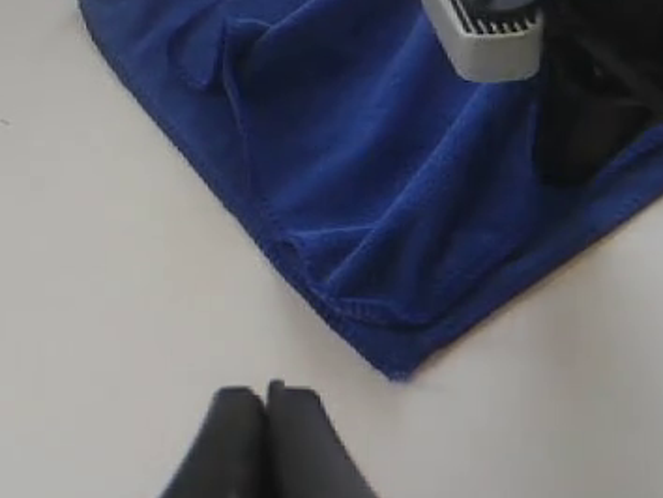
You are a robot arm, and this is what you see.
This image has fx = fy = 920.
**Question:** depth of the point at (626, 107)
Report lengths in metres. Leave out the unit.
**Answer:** 0.298

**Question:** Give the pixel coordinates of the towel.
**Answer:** (330, 120)

